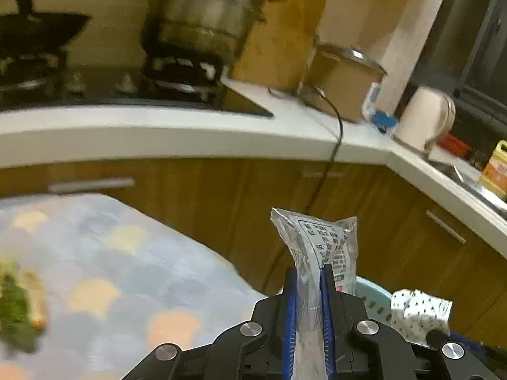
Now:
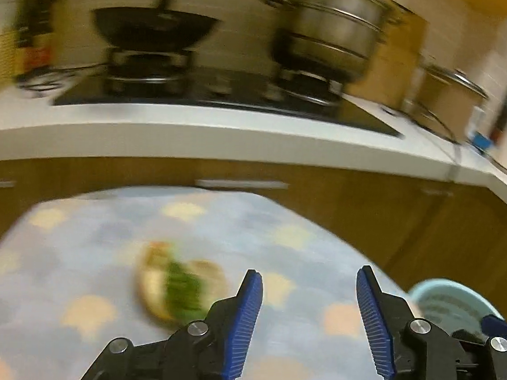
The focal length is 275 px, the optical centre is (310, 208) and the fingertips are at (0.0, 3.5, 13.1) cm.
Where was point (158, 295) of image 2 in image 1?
out of view
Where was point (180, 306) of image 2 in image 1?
[10, 319]
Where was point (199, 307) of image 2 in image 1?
[24, 319]
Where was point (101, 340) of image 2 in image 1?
out of view
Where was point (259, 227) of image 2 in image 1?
[98, 230]
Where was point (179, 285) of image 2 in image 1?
[9, 298]
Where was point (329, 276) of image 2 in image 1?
[162, 279]
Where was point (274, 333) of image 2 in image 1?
[93, 346]
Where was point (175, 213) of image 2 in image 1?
[22, 223]
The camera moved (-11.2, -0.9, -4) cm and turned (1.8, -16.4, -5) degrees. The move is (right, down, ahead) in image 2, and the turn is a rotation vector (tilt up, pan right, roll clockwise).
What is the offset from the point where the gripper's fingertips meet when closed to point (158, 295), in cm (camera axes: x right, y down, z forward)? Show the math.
Same point in image 1: out of view, so can't triangulate
Depth ≈ 21.0 cm
Right of the camera ≈ -13.6 cm
Down from the camera ≈ 7.8 cm
Offset = (right, down, depth) − fingertips = (-13.6, 7.8, 21.0) − (0.0, 3.5, 13.1) = (-13.6, 4.3, 7.9) cm
Between the fingers? no
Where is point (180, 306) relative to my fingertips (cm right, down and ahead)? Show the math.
Same point in image 1: (10, 319)
Lens distortion: too large to triangulate
Depth ≈ 21.3 cm
Right of the camera ≈ -11.5 cm
Down from the camera ≈ 8.6 cm
Offset = (right, down, depth) − fingertips = (-11.5, 8.6, 21.3) − (0.0, 3.5, 13.1) = (-11.5, 5.1, 8.2) cm
Between the fingers? no
